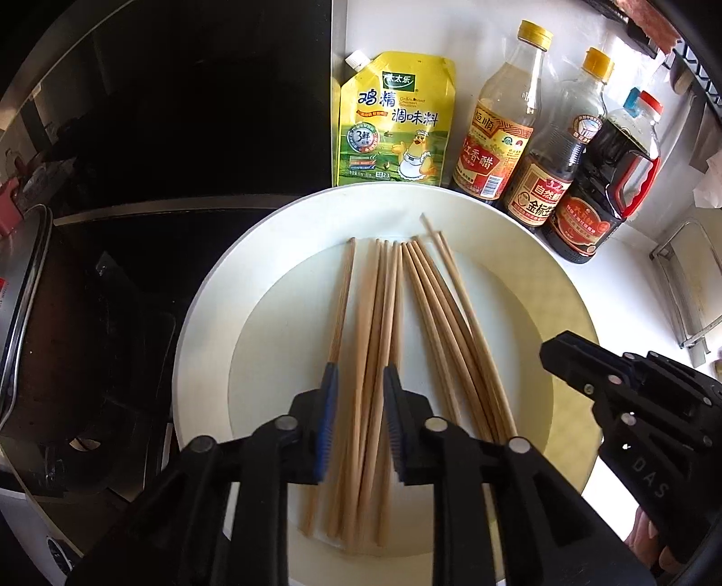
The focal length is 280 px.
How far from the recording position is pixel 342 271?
227 mm

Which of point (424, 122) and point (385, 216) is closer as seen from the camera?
point (385, 216)

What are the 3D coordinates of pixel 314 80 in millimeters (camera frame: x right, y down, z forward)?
(-38, -186, 175)

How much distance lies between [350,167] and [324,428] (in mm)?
292

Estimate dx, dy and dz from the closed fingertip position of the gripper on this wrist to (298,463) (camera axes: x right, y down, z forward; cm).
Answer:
(-1.7, 1.1, -6.3)

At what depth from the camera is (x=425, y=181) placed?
303mm

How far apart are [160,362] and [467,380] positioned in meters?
0.258

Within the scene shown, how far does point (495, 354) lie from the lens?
0.202 meters

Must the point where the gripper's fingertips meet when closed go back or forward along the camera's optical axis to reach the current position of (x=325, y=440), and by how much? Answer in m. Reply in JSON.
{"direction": "back", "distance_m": 0.052}

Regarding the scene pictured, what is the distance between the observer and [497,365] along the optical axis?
0.648 ft

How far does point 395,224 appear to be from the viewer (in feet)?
0.771

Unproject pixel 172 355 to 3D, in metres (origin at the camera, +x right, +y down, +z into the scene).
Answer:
(-0.167, 0.048, 0.202)

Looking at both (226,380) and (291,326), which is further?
(291,326)

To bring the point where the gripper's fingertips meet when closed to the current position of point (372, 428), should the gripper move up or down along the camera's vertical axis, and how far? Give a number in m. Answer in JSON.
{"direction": "down", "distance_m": 0.049}

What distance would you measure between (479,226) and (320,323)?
156mm

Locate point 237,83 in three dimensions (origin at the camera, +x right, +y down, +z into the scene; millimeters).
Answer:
(-110, -195, 170)

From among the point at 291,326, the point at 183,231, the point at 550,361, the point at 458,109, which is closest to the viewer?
the point at 550,361

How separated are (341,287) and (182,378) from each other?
13.7 centimetres

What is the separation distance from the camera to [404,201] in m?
0.216

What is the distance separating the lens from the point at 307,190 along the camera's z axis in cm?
28.4

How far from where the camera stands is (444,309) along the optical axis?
215mm

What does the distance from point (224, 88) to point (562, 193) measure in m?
0.368

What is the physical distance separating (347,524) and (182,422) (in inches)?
4.75

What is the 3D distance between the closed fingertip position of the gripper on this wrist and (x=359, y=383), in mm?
56

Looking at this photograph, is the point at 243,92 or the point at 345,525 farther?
the point at 243,92

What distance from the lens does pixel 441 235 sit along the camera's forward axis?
23.8 cm

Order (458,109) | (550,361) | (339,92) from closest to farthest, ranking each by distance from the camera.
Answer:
(550,361), (339,92), (458,109)
